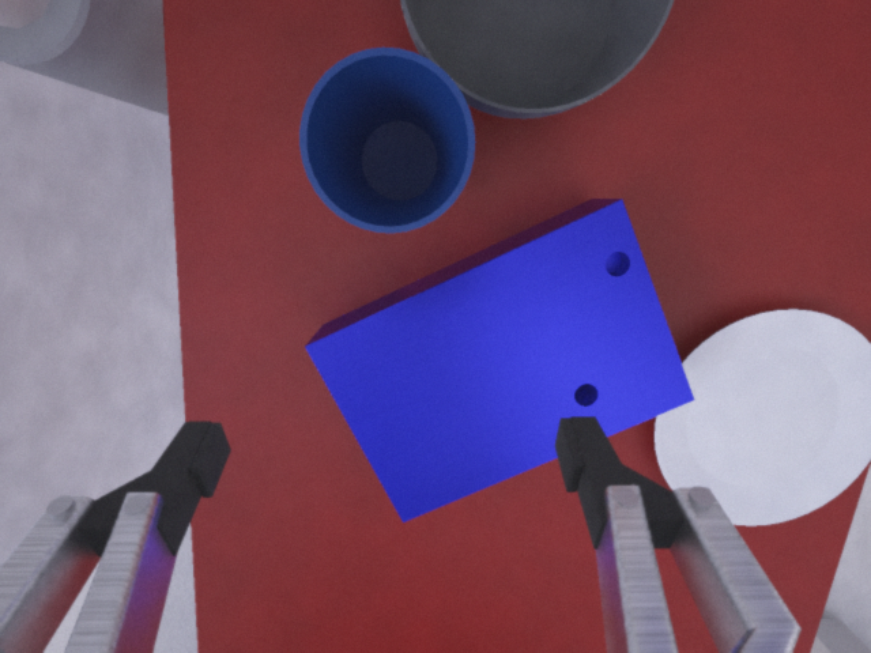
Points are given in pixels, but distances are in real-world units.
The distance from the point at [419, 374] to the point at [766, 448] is 27.0 cm.
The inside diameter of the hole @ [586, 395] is 1.5 cm.
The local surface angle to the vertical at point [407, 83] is 7 degrees.
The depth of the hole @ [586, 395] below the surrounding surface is 2.1 cm.
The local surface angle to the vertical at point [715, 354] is 70 degrees.
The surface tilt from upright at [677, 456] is 70 degrees.
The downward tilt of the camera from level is 76 degrees.
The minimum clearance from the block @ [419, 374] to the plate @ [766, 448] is 0.5 cm.
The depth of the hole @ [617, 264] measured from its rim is 1.3 cm.
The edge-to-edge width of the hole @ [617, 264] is 1.4 cm.
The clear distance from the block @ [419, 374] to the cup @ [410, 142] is 4.0 cm.
